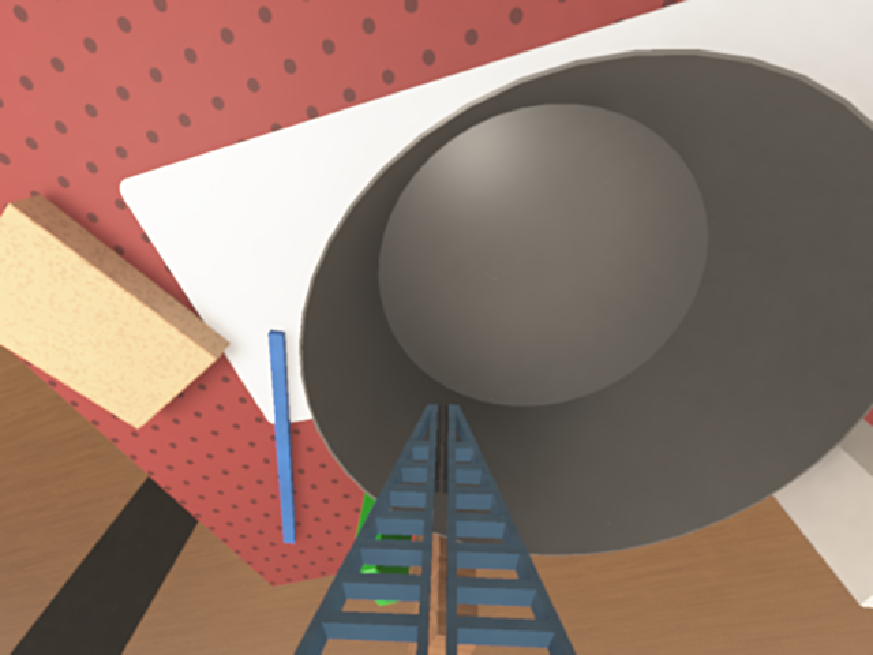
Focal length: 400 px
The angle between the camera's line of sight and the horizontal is 59°.
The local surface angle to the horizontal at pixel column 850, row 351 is 83°.
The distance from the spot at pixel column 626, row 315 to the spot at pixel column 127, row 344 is 34.4 cm.
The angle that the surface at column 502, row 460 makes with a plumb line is 8°.
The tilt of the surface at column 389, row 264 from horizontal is 0°.
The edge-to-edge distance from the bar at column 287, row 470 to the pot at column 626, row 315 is 7.4 cm.
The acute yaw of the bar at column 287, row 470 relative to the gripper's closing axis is 82°.
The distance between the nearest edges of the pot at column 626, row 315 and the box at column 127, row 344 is 11.5 cm.
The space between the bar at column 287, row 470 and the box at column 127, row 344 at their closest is 3.0 cm.
